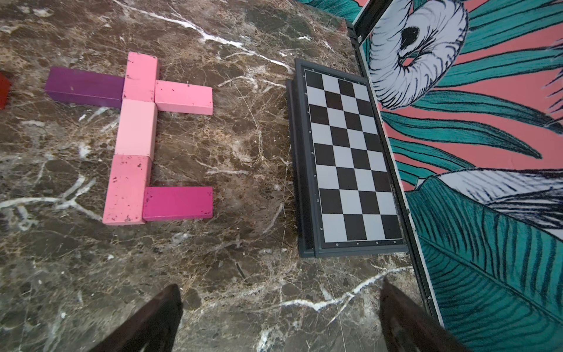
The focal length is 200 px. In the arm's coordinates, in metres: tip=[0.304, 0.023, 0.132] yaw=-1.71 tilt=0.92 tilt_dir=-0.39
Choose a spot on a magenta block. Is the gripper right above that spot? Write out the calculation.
Magenta block: at (171, 203)
Where the gripper would land: (242, 282)
Error right in the image ~ -0.077 m
Error up in the image ~ 0.065 m
Image right, in the arm's axes = (cos(yaw), sin(yaw)) = (cos(-1.71), sin(-1.71)) = (-0.139, -0.990)
Image up, in the arm's axes = (-sin(yaw), cos(yaw)) = (0.990, -0.139)
Move = error right * image right + error up * image up = -0.077 * (-0.139, -0.990) + 0.065 * (0.990, -0.139) = (0.075, 0.067) m
New position = tip + move = (0.304, 0.023) + (0.075, 0.067) = (0.379, 0.090) m
Length of the move = sqrt(0.075**2 + 0.067**2) = 0.101 m
Lined up (within 0.02 m)? 0.101 >= 0.02, so no
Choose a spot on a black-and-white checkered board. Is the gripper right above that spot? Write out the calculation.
Black-and-white checkered board: at (358, 211)
Where the gripper would land: (242, 282)
Error right in the image ~ 0.126 m
Error up in the image ~ 0.073 m
Image right, in the arm's axes = (cos(yaw), sin(yaw)) = (cos(-1.71), sin(-1.71)) = (-0.139, -0.990)
Image up, in the arm's axes = (-sin(yaw), cos(yaw)) = (0.990, -0.139)
Move = error right * image right + error up * image up = 0.126 * (-0.139, -0.990) + 0.073 * (0.990, -0.139) = (0.055, -0.135) m
New position = tip + move = (0.304, 0.023) + (0.055, -0.135) = (0.359, -0.112) m
Length of the move = sqrt(0.055**2 + (-0.135)**2) = 0.146 m
Lined up (within 0.02 m)? 0.146 >= 0.02, so no
